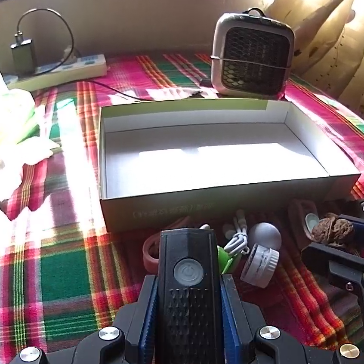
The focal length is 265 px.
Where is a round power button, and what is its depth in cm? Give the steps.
Location: (189, 272)
Endpoints: (178, 262), (199, 282)
Span in pixels = √((199 - 178)² + (282 - 262)²) = 29 px
Actual span ≈ 1.3 cm
Distance = focal length · actual span / span in pixels = 265 · 1.3 / 29 = 11.9 cm
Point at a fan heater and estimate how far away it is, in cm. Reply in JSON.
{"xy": [252, 60], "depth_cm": 32.2}
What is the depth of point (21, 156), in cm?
22.7
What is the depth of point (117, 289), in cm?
16.8
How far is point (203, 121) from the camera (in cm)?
30.3
